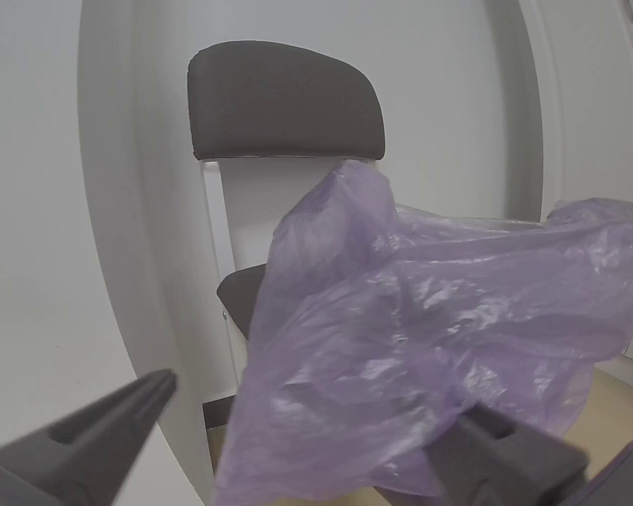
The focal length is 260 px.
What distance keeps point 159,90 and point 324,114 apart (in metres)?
0.290

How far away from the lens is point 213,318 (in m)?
0.480

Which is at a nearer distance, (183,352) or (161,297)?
(161,297)

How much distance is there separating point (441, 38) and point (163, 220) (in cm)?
91.3

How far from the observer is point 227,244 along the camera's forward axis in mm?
368

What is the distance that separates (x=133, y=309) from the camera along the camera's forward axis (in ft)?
0.677

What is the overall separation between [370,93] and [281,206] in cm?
29.9

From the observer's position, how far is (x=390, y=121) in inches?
22.75

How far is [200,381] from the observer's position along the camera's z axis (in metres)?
0.493

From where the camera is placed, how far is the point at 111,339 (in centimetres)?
15.9

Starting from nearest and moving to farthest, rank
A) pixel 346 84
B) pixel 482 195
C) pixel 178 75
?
pixel 178 75, pixel 346 84, pixel 482 195

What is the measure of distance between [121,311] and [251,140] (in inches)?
10.98

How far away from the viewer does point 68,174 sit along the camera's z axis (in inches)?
4.76

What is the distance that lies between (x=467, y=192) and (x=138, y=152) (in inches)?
36.09

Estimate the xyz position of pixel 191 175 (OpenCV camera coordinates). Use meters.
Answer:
(-0.214, -0.135, 0.400)

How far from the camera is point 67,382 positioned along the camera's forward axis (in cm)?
14.4

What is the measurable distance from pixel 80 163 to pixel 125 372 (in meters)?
0.172

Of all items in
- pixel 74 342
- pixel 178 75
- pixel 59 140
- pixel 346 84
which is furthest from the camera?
pixel 346 84

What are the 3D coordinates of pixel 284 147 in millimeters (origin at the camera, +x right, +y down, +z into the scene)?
(-46, -163, 378)

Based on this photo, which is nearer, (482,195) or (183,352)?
(183,352)

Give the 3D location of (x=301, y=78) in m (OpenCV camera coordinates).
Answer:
(-0.018, -0.291, 0.378)

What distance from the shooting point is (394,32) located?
52.7cm

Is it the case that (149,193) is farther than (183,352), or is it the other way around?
(183,352)
